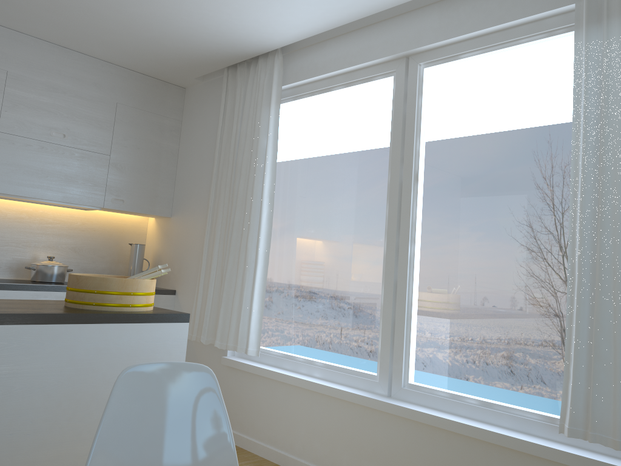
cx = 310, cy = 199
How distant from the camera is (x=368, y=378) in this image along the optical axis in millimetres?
3009

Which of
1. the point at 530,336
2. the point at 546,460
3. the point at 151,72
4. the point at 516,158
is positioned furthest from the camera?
the point at 151,72

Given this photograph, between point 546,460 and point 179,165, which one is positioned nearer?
point 546,460

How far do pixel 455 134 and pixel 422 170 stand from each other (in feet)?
0.86

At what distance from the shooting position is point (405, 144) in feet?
10.0

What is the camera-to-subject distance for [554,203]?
2450 mm

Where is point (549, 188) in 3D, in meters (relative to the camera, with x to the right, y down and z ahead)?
(1.10, -0.05, 2.48)

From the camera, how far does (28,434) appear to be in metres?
1.91

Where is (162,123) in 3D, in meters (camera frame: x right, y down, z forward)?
(-1.26, -0.65, 4.58)

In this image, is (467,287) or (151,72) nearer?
(467,287)

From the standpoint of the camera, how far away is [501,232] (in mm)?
2607

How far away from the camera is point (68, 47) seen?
4.01 m

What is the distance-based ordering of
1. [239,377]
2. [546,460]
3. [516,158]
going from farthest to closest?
1. [239,377]
2. [516,158]
3. [546,460]

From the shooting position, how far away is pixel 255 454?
135 inches

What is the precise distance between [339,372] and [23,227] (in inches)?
106

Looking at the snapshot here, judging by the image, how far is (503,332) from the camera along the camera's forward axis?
2.53m

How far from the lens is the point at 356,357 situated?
10.2ft

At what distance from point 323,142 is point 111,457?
99.4 inches

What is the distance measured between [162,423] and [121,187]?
3162mm

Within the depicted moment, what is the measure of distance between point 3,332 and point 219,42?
2.46 m

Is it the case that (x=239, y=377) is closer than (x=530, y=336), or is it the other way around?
(x=530, y=336)

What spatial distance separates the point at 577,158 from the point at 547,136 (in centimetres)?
25

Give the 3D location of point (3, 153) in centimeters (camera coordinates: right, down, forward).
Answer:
(-212, -31, 370)
